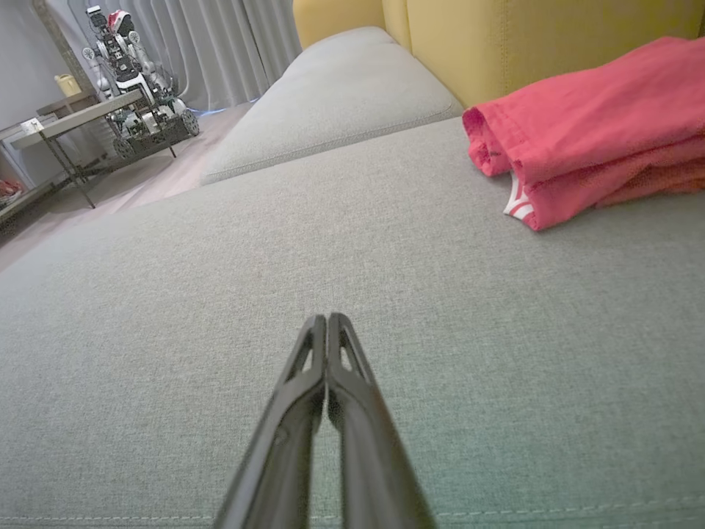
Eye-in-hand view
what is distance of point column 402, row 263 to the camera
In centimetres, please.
25.1 centimetres
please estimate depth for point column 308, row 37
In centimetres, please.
262.6 centimetres
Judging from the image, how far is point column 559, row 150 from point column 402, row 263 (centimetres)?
11.3 centimetres
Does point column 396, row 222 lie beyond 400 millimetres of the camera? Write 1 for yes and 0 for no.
0
